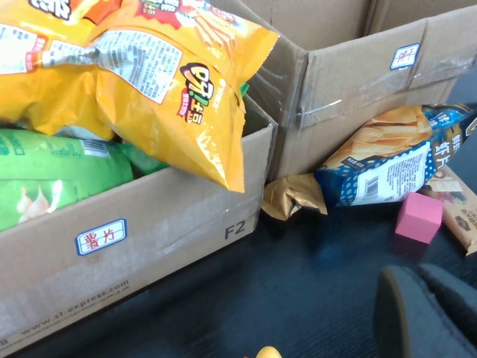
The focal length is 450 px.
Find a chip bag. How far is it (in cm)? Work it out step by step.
Location: (398, 151)
Edges: (329, 208), (454, 105)
Size in the image = √((454 - 329)² + (208 - 105)²) = 162 px
True size ≈ 19.2 cm
Distance from the camera = focal length · true size / size in the image = 450 · 19.2 / 162 = 53.3 cm
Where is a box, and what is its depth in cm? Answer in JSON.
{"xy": [169, 218], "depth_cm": 38.6}
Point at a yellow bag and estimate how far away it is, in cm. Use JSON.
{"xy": [159, 72], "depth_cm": 31.4}
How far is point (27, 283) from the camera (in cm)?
33.6
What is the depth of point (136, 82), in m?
0.317
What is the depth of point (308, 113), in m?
0.470
